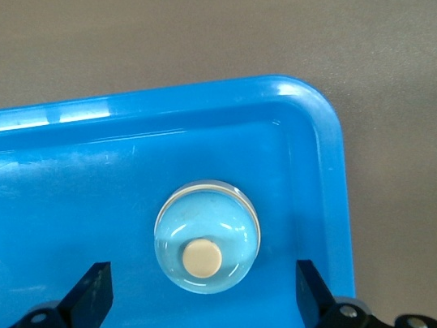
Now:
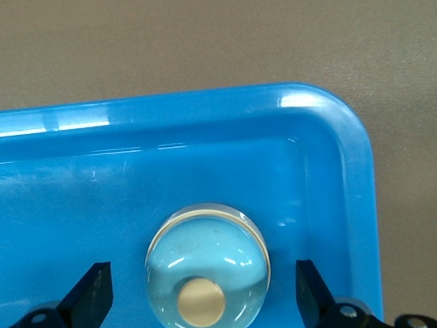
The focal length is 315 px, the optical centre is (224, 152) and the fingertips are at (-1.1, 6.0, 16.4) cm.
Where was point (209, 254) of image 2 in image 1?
[208, 220]
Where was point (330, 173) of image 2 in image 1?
[308, 151]
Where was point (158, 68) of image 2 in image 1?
[159, 64]
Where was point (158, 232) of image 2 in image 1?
[164, 205]
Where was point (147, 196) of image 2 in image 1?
[153, 175]
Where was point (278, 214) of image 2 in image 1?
[266, 188]
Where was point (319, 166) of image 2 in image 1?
[300, 145]
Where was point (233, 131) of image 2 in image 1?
[225, 117]
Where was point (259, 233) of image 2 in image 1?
[250, 203]
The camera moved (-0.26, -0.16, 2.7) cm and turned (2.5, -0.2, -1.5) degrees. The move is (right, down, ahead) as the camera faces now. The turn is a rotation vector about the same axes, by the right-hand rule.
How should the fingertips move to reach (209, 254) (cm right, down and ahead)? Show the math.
In image 1: (208, 220)
Lens distortion: small
Corrected for the turn = (208, 220) rotated by (-2.5, 0.2, 1.5) degrees = (207, 234)
Parallax in y = 234 - 254 = -20 px
Pixels from centre = 234 - 152 = 82 px
Depth = (focal length * move down - pixels from centre * move ahead) / parallax = (315 * (-0.16) - 82 * 2.7) / (-20) = (-50.4 - 221.4) / (-20) = -271.8 / (-20) = 13.6 cm
Right of the camera = (x - centre x) * depth / focal length = (209 - 224) * 13.6 / 315 = -0.6 cm
Down from the camera = (y - centre y) * depth / focal length = (254 - 152) * 13.6 / 315 = 4.4 cm
Offset = (right, down, depth) - fingertips = (-0.6, 4.4, 13.6) - (-1.1, 6.0, 16.4) = (0.5, -1.6, -2.8) cm
If I closed now, would that point be between the fingertips? no
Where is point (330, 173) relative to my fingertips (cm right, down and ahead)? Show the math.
In image 1: (308, 151)
Lens distortion: small
Corrected for the turn = (308, 151) rotated by (-2.5, 0.2, 1.5) degrees = (309, 167)
Parallax in x = 309 - 330 = -21 px
Pixels from centre = 309 - 224 = 85 px
Depth = (focal length * move right - pixels from centre * move ahead) / parallax = (315 * (-0.26) - 85 * 2.7) / (-21) = (-81.9 - 229.5) / (-21) = -311.4 / (-21) = 14.8 cm
Right of the camera = (x - centre x) * depth / focal length = (330 - 224) * 14.8 / 315 = 5.0 cm
Down from the camera = (y - centre y) * depth / focal length = (173 - 152) * 14.8 / 315 = 1.0 cm
Offset = (right, down, depth) - fingertips = (5.0, 1.0, 14.8) - (-1.1, 6.0, 16.4) = (6.1, -5.0, -1.6) cm
If I closed now, would that point be between the fingertips? no
